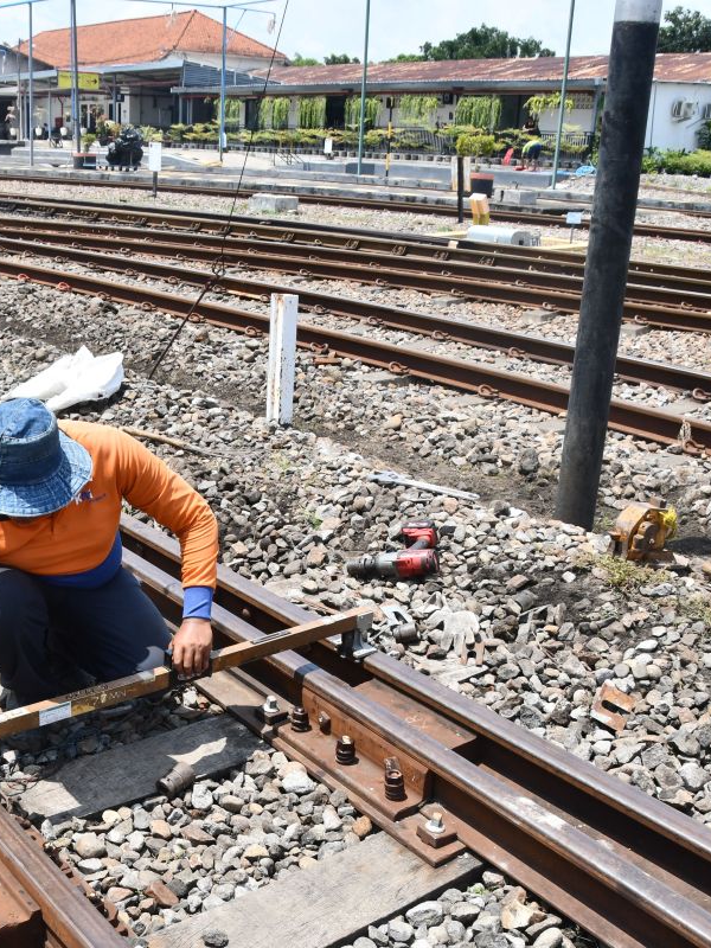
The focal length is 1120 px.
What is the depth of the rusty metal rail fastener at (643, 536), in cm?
500.0
